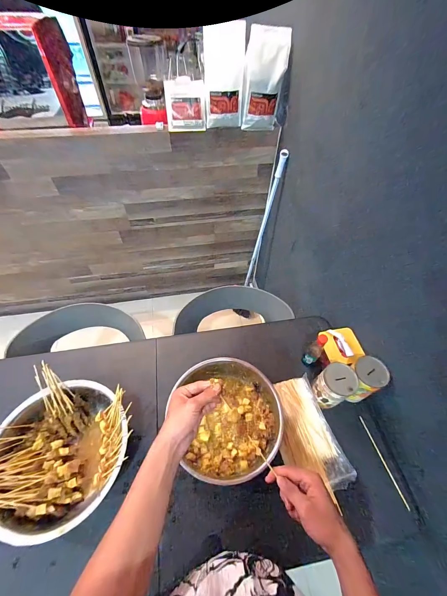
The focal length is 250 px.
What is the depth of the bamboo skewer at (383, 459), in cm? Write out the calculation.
Opposite edges: (359, 415), (410, 511)
True size ≈ 27.9 cm
Size in the image = sqrt((410 - 359)^2 + (511 - 415)^2) = 109 px
Distance from the camera = focal length * true size / size in the image = 250 * 27.9 / 109 = 64.0 cm
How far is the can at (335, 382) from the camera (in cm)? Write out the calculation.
Opposite edges: (315, 397), (354, 371)
True size ≈ 12.5 cm
Size in the image = sqrt((354 - 315)^2 + (397 - 371)^2) = 47 px
Distance from the camera = focal length * true size / size in the image = 250 * 12.5 / 47 = 66.5 cm
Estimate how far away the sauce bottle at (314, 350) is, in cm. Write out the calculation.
Opposite edges: (326, 335), (304, 365)
True size ≈ 10.6 cm
Size in the image = sqrt((326 - 304)^2 + (365 - 335)^2) = 37 px
Distance from the camera = focal length * true size / size in the image = 250 * 10.6 / 37 = 71.6 cm
